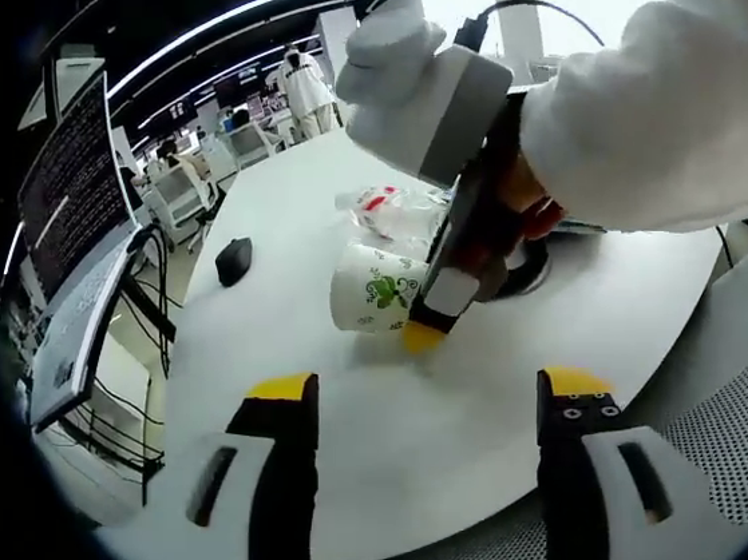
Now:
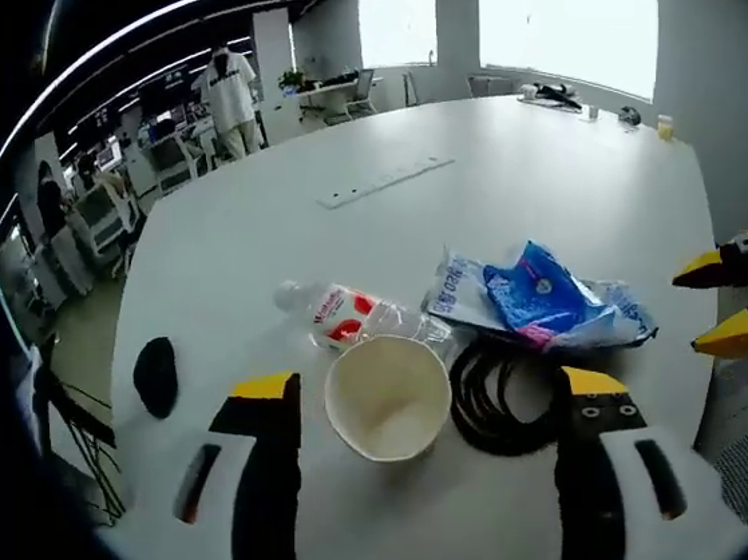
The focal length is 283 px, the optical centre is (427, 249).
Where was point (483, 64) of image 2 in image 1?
[546, 54]
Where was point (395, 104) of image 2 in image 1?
hidden
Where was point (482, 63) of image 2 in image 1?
[545, 53]
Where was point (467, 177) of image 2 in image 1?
hidden
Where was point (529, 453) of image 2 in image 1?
[491, 301]
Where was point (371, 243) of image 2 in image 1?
[413, 177]
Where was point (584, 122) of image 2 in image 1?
hidden
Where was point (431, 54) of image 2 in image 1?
[497, 46]
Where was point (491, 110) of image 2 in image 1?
hidden
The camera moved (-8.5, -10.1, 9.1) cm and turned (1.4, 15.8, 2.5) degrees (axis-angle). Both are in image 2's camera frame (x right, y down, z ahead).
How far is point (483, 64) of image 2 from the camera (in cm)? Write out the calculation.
In image 1: (546, 54)
Lens distortion: too large to triangulate
Depth ≈ 251.1 cm
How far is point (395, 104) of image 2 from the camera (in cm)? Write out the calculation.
In image 1: hidden, so can't triangulate
Depth ≈ 368.2 cm
